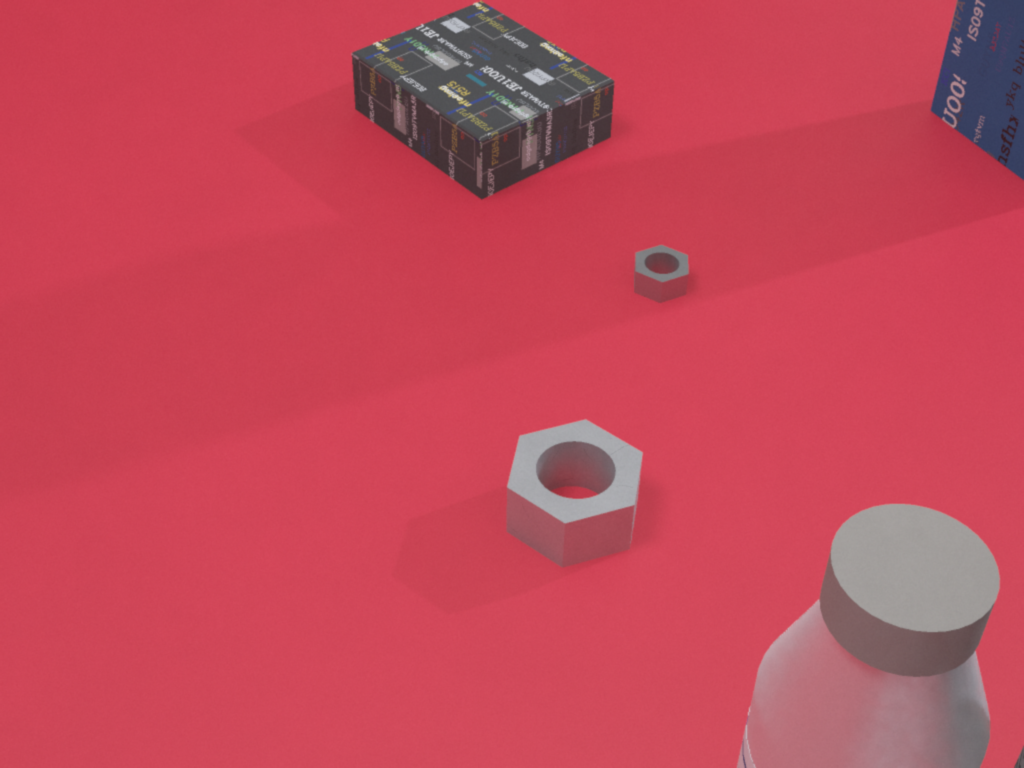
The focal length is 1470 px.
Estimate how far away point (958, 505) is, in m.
0.466
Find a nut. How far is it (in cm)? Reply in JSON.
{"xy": [575, 466], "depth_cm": 46.3}
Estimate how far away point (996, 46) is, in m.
0.587
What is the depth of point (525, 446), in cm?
45.3
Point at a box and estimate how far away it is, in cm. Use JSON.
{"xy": [482, 97], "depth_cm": 58.4}
